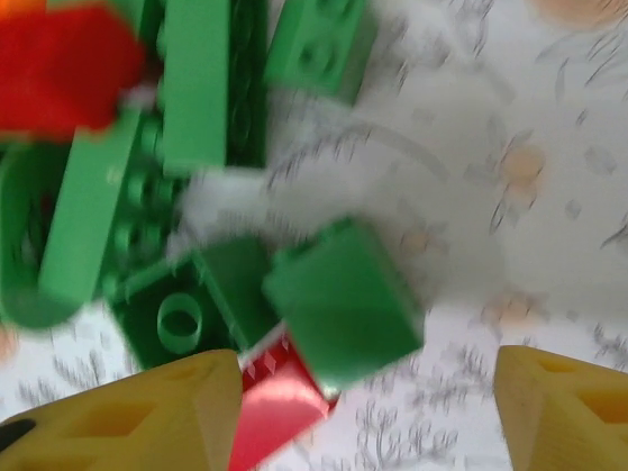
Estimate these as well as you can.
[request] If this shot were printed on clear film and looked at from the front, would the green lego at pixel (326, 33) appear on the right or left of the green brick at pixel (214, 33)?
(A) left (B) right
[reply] B
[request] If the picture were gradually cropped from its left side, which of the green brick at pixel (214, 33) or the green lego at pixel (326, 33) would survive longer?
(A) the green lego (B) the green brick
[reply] A
